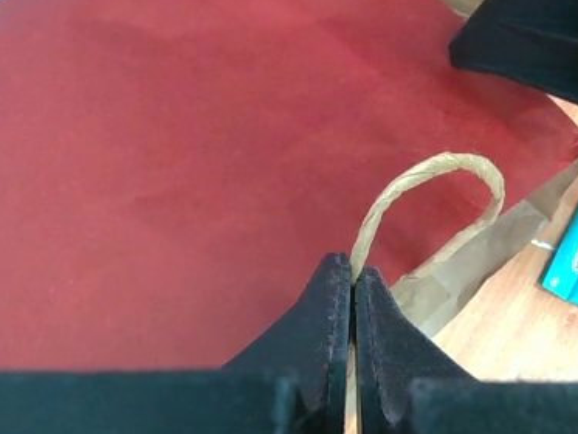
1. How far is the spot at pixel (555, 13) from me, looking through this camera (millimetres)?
207
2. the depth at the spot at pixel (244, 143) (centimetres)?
25.0
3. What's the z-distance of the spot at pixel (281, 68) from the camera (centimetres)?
26.5
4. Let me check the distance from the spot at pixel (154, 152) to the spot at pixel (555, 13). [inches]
6.4
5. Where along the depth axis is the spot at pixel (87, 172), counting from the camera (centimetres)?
24.9
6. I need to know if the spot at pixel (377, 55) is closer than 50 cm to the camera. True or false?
true
